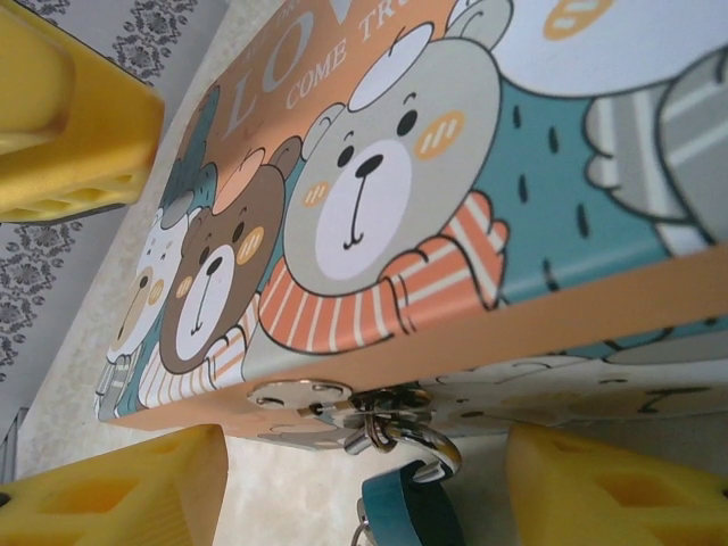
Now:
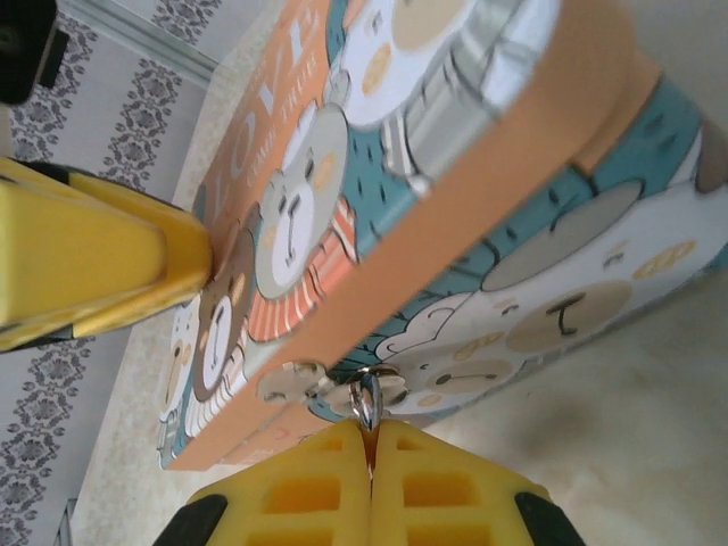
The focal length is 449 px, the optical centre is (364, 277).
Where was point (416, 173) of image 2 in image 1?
moved
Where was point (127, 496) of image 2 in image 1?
[79, 417]
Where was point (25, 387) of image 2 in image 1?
out of view
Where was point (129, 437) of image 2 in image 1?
[90, 357]
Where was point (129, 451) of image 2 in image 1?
[88, 371]
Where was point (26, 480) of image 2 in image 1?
out of view
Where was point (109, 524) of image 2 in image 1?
[57, 442]
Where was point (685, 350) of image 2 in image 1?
out of view
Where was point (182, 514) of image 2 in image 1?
on the gripper
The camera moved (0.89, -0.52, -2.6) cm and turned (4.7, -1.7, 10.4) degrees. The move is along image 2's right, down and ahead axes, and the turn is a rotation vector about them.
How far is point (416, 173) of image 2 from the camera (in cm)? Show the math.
In image 1: it moved, so can't triangulate
Estimated depth ≈ 6.1 cm
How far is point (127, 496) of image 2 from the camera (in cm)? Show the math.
In image 1: (79, 417)
Lens distortion: small
Without the rotation = (79, 417) rotated by (-4.7, 1.7, -10.4) degrees = (122, 505)
Parallax in y = 505 − 496 = 9 px, too small to triangulate
Estimated depth ≈ 42.4 cm
